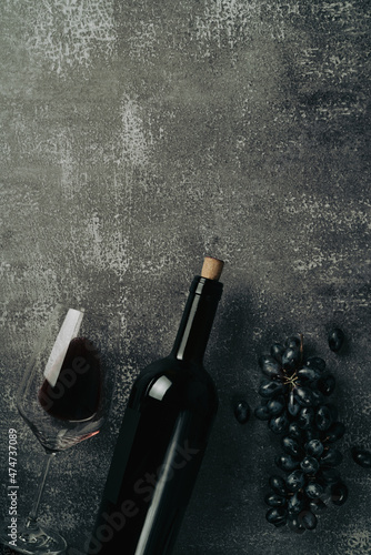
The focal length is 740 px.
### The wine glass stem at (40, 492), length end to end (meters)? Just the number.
0.078

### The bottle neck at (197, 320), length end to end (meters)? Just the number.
0.077

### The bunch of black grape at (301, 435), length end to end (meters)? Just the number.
0.190

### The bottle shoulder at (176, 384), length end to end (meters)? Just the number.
0.075

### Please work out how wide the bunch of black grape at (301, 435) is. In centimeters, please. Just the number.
7.0

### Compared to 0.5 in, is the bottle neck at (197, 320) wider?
Yes

